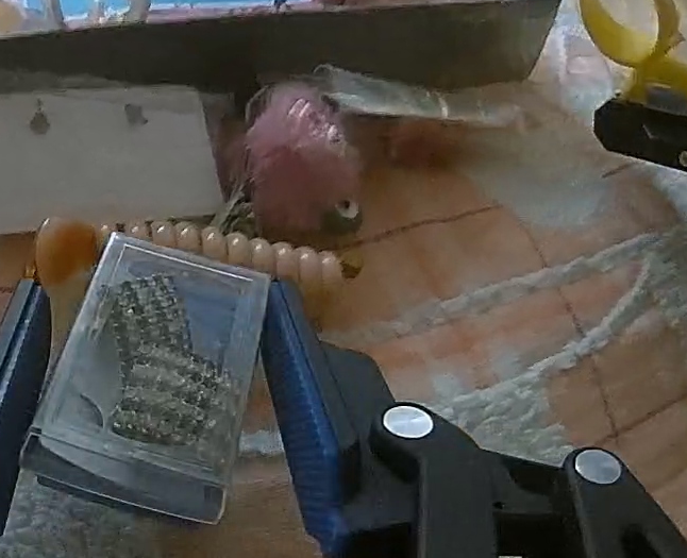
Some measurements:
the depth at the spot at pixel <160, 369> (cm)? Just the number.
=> 9.7
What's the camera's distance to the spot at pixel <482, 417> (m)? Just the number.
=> 0.153
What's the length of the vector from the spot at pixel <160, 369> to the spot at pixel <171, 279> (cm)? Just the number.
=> 1.7
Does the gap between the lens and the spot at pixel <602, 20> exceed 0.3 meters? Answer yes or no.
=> no
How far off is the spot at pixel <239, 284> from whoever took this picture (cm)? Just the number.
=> 11.0
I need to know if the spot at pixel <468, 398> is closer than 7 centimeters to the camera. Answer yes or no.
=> no
